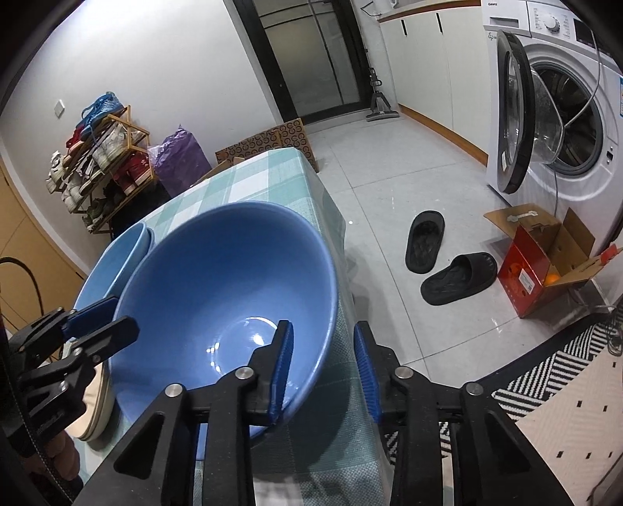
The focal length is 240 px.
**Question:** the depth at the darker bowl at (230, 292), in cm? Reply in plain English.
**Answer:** About 19.5 cm from the camera.

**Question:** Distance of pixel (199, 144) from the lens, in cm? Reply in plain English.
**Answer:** 104.0 cm from the camera.

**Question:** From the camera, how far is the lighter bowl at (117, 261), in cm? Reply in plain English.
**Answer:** Estimated at 24.1 cm.

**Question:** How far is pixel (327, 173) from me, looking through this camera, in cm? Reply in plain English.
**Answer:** Looks like 120.7 cm.

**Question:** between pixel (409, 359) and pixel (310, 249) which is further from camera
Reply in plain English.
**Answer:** Looks like pixel (409, 359).

